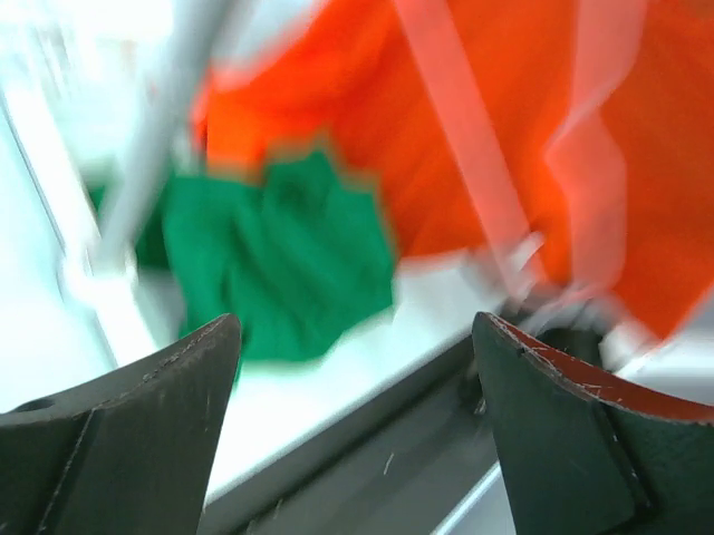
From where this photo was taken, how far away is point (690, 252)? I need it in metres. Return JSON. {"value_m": 0.329}
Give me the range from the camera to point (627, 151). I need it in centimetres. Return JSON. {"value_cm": 34.3}
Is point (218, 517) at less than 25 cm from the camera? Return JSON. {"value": false}
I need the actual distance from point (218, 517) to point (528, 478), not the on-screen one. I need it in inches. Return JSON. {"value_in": 13.7}
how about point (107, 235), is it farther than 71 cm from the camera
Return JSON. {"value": false}
